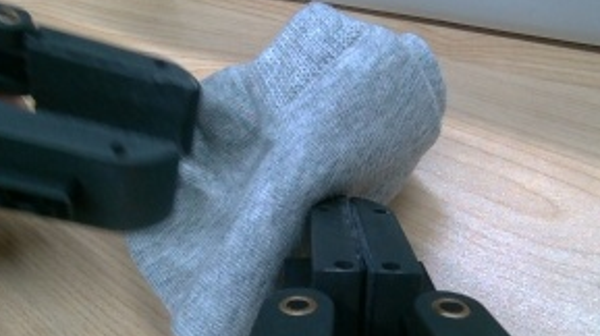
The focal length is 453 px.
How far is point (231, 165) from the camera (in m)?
0.098
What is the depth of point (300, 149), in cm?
8.2
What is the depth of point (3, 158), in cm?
8.7
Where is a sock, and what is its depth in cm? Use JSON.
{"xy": [308, 148], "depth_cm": 8.2}
